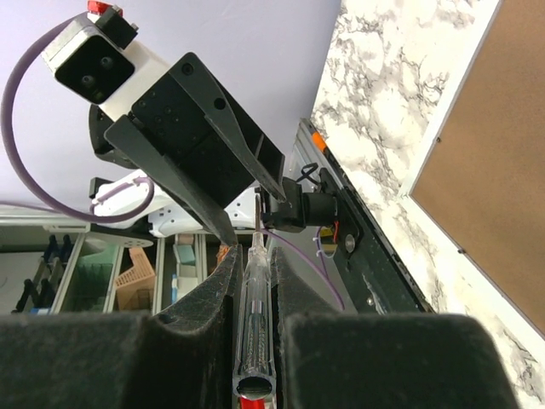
the spot at (x=284, y=207) / the spot at (x=491, y=243) distance (mm) = 316
the spot at (x=284, y=207) or the spot at (x=477, y=92) farther away = spot at (x=284, y=207)
less depth (the spot at (x=123, y=290) vs the spot at (x=491, y=243)) = spot at (x=491, y=243)
the spot at (x=266, y=298) camera depth (mm) = 102
range to the spot at (x=220, y=376) (mm) = 66
real distance the spot at (x=223, y=153) to the spot at (x=266, y=298) (mm) = 167
the spot at (x=223, y=153) depth value (mm) = 251
